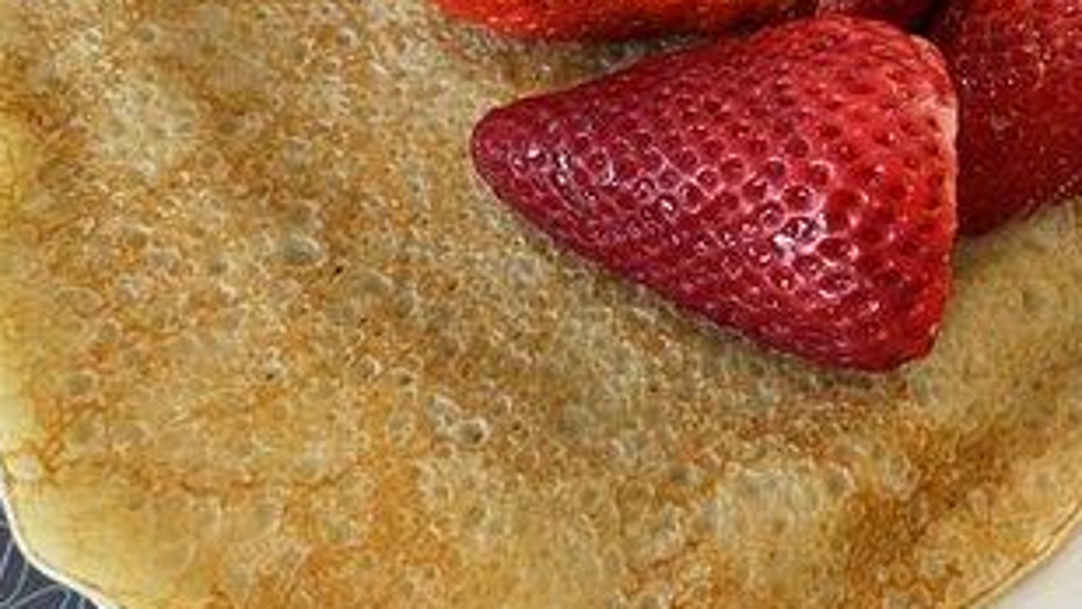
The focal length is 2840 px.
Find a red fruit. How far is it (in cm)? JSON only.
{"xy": [758, 183], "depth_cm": 34.9}
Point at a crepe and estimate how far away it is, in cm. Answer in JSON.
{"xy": [390, 309], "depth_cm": 36.9}
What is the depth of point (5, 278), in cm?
35.9
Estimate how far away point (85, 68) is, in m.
0.380
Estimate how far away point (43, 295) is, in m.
0.359
